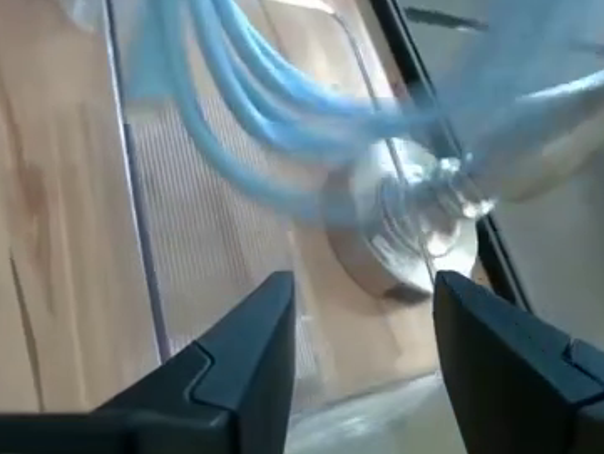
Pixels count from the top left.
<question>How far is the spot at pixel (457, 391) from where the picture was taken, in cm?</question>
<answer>Approximately 10.0 cm</answer>
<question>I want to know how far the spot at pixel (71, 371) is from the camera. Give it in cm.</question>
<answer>Approximately 28.2 cm</answer>
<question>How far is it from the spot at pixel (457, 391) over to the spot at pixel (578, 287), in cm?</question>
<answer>Approximately 233.6 cm</answer>
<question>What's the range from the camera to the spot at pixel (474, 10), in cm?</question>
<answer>Approximately 250.3 cm</answer>
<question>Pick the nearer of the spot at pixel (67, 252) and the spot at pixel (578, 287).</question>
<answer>The spot at pixel (67, 252)</answer>
